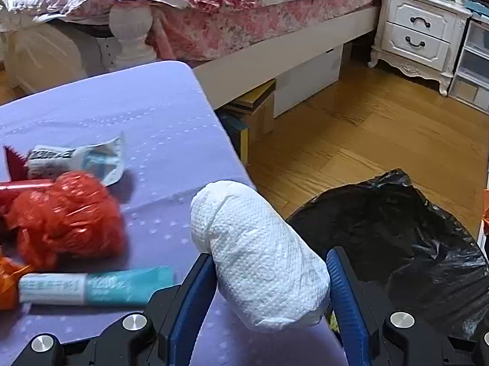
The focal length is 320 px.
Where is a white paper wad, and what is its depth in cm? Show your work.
Location: (261, 258)
Endpoints: (220, 293), (291, 226)
Apparent span = √((291 - 220)² + (293 - 226)²) = 98 px
Real span ≈ 3.4 cm
Depth = focal length · real span / apparent span = 320 · 3.4 / 98 = 11.1 cm
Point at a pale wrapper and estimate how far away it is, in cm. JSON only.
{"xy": [82, 161], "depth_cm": 19.9}
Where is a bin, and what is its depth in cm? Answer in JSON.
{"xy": [398, 237], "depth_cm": 40.1}
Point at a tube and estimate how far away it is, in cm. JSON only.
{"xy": [97, 287], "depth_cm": 14.6}
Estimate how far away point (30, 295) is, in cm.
13.4
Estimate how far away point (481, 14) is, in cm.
134.8
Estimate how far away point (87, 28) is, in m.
0.619
